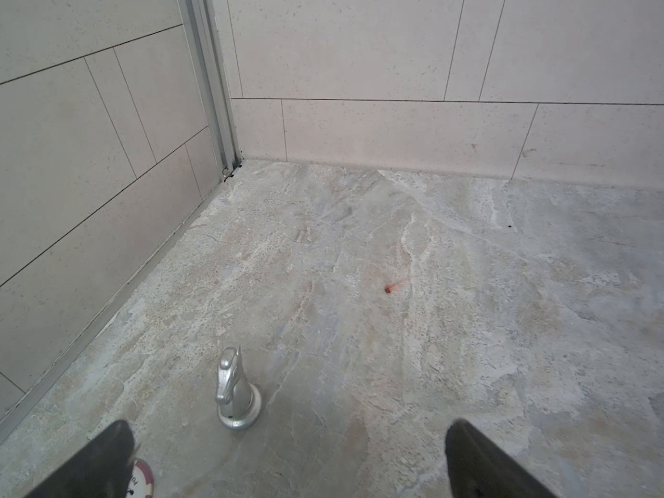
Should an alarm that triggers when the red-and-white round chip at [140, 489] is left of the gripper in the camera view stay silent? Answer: No.
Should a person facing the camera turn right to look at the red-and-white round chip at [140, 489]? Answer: Yes.
